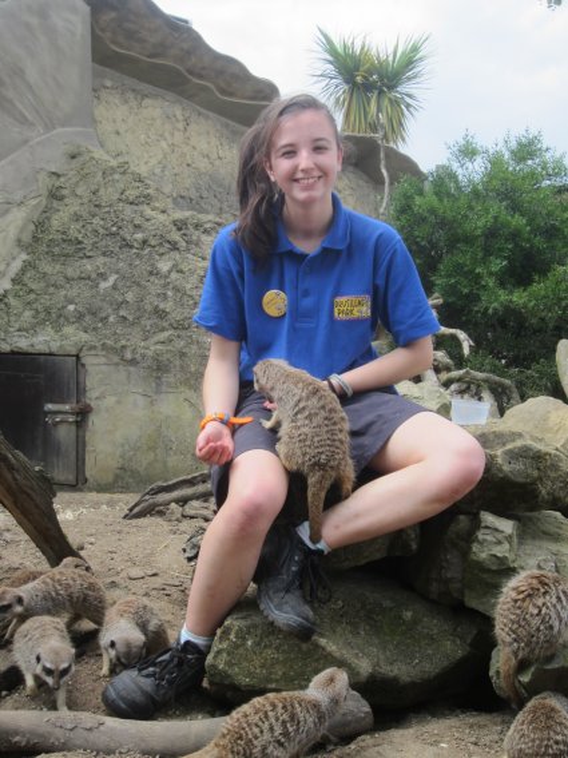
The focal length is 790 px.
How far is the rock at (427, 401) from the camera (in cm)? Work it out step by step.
Opposite edges: (396, 386), (450, 409)
Physical span ≈ 43.2 cm
Span in the image = sqrt((450 - 396)^2 + (409 - 386)^2) = 59 px
Depth = focal length * physical span / span in the image = 790 * 43.2 / 59 = 578.4 cm
